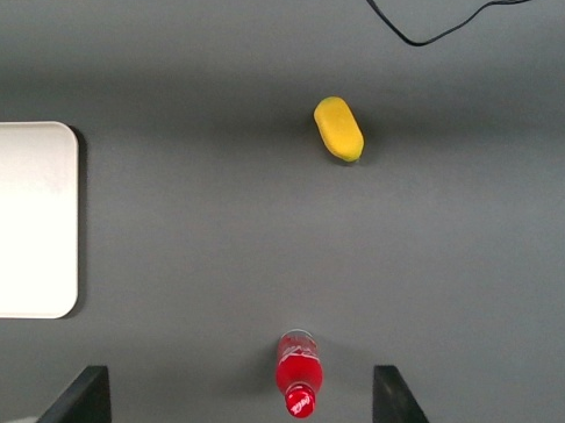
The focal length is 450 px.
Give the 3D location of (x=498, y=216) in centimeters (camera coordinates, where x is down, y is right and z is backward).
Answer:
(0.7, 28.6, -60.3)

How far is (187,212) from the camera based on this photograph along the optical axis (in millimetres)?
602

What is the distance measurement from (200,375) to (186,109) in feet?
1.183

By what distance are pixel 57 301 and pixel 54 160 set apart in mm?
193

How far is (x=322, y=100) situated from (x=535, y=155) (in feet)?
0.958

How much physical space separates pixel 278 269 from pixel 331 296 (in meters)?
0.080

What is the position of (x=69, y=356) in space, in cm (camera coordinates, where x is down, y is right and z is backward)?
(19.8, -29.1, -59.3)

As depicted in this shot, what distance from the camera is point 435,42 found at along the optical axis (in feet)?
2.013

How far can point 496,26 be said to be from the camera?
2.018ft

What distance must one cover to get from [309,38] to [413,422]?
58.3 centimetres

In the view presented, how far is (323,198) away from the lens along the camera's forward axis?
1.979 feet

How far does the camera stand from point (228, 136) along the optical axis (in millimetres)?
606

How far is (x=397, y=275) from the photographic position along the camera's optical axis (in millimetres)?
599

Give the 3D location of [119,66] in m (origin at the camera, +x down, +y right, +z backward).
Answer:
(-0.199, -0.225, -0.610)

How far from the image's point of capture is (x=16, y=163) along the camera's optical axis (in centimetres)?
60.2

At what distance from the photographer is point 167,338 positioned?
0.594m

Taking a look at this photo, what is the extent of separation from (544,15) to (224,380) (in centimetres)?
65.2

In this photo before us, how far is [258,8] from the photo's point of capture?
24.20 inches
